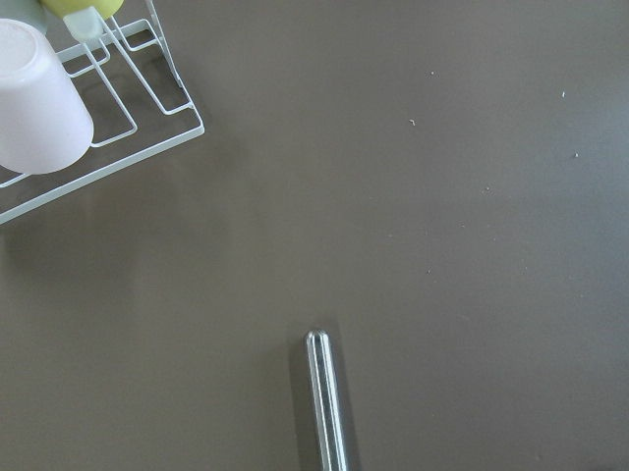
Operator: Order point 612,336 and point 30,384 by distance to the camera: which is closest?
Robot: point 30,384
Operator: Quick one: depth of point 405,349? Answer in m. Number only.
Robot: 0.42
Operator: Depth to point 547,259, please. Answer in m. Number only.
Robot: 0.45
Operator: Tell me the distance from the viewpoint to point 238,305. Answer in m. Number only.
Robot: 0.41
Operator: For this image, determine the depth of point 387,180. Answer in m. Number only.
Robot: 0.46
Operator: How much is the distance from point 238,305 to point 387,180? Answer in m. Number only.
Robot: 0.19
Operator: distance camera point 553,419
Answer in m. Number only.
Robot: 0.42
